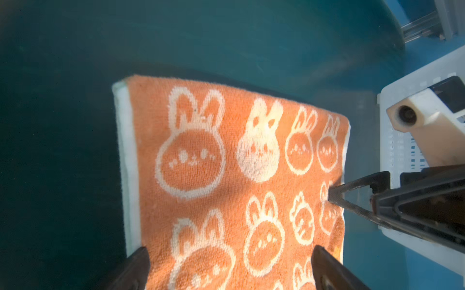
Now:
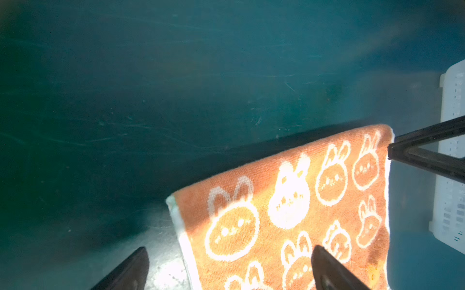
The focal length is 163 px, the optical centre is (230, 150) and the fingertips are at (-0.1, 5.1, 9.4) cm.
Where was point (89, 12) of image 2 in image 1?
out of view
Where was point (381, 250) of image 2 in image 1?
[338, 237]
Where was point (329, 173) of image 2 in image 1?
[297, 139]
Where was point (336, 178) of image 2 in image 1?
[303, 148]
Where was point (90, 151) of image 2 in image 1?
out of view
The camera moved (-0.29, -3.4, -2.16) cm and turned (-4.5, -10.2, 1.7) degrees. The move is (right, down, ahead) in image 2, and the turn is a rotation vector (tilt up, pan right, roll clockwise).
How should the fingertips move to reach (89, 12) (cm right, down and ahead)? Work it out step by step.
In image 1: out of view, so can't triangulate
Estimated depth: about 9.2 cm
Right of the camera: about -8.0 cm
Down from the camera: about -7.4 cm
From the fingertips = (right, down, depth) - fingertips = (-8.0, -7.4, 9.2) - (-0.1, 5.1, 9.4) = (-7.9, -12.5, -0.2) cm
Is that point where the fingertips would close? no
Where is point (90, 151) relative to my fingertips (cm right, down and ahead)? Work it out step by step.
In image 1: out of view, so can't triangulate
Estimated depth: about 9.7 cm
Right of the camera = (x - centre x) * depth / focal length = (90 - 230) * 9.7 / 163 = -8.3 cm
Down from the camera = (y - centre y) * depth / focal length = (151 - 150) * 9.7 / 163 = 0.1 cm
From the fingertips = (right, down, depth) - fingertips = (-8.3, 0.1, 9.7) - (-0.1, 5.1, 9.4) = (-8.2, -5.0, 0.3) cm
Is that point where the fingertips would close? no
